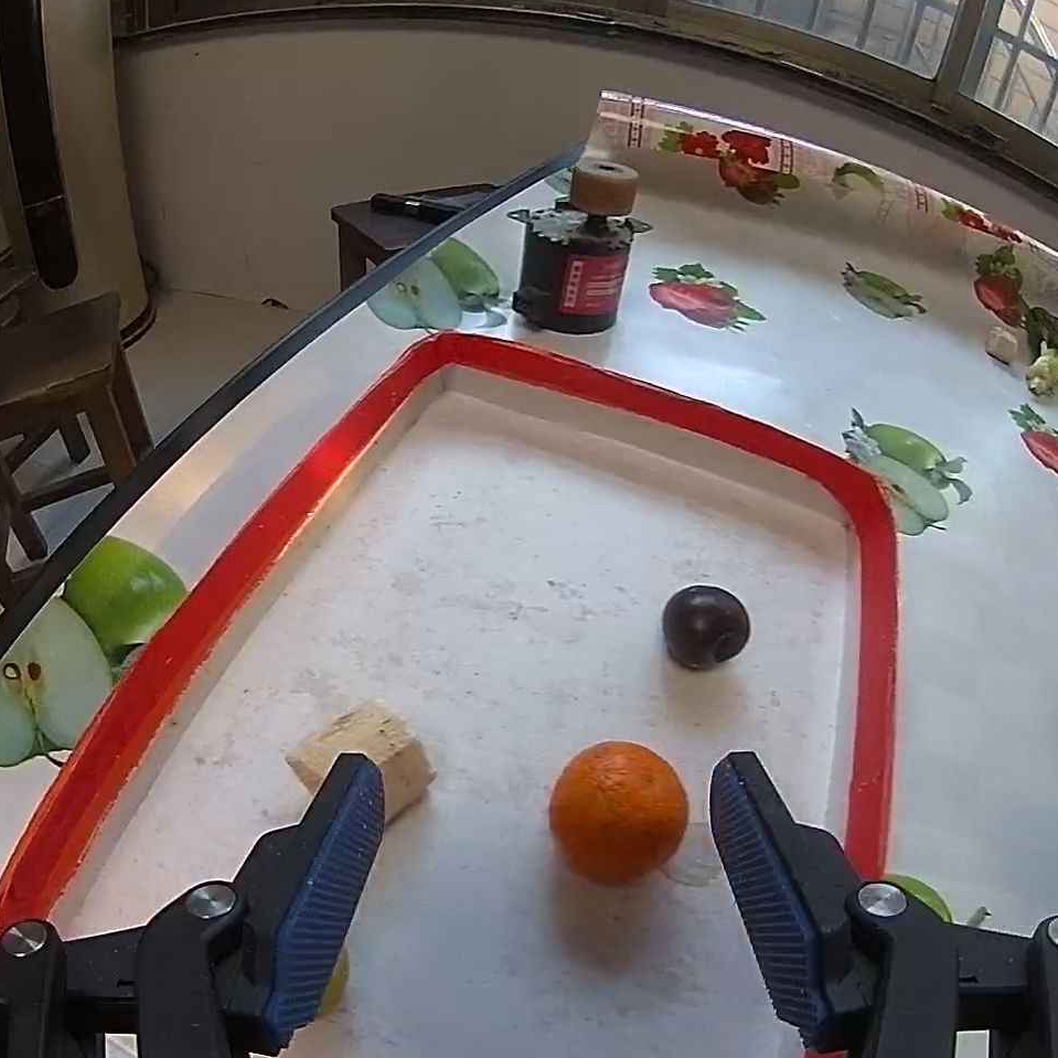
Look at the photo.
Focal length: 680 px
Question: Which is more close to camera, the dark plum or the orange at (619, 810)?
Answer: The orange

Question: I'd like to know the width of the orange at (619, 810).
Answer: 34 millimeters

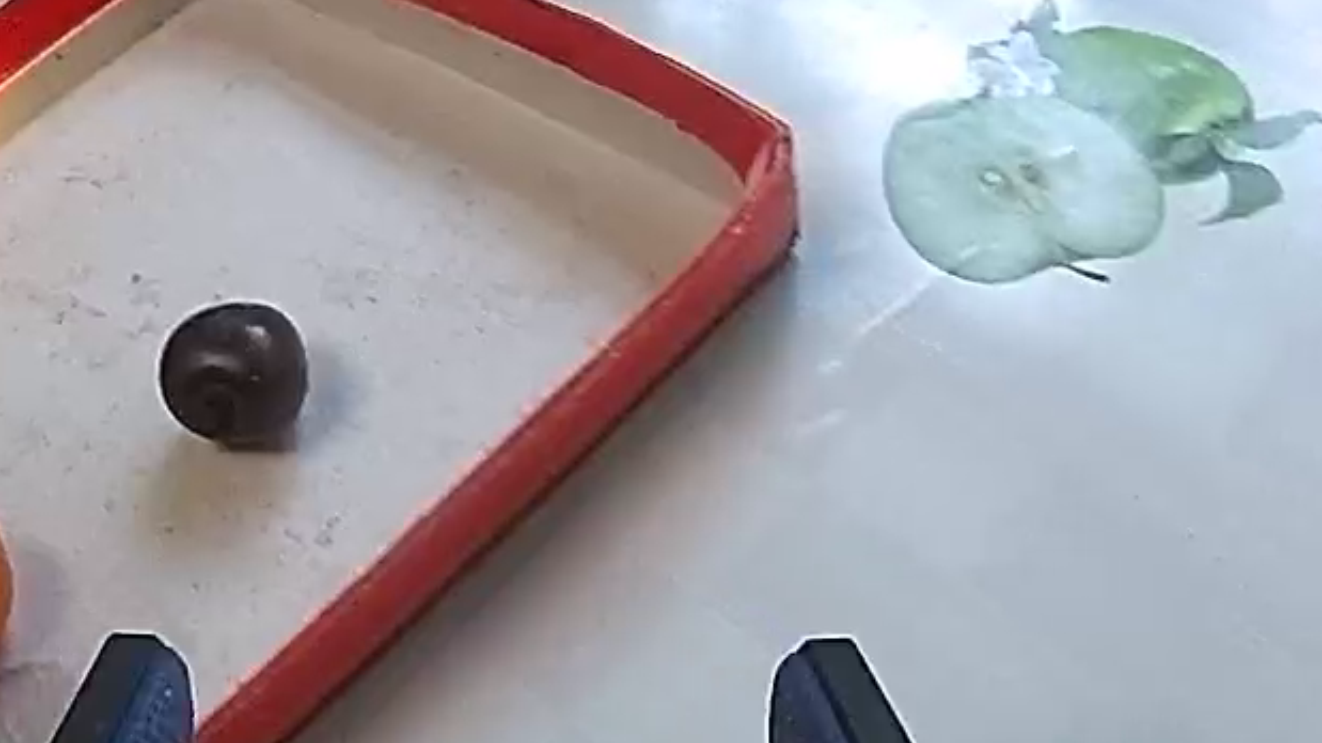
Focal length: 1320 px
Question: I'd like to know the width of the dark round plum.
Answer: 28 millimeters

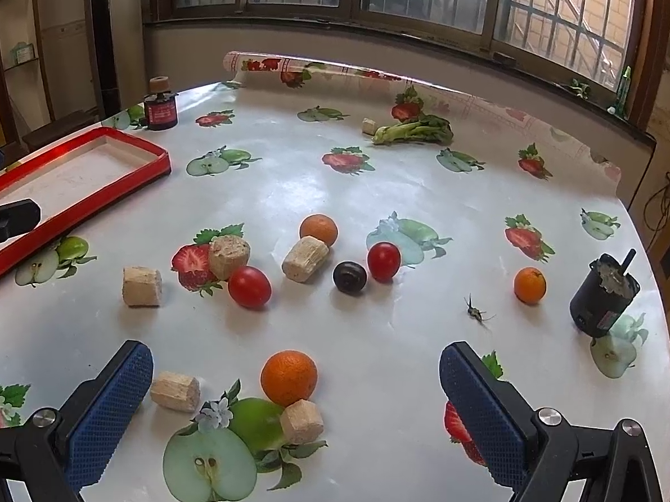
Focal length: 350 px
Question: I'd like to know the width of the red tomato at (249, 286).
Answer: 35 millimeters

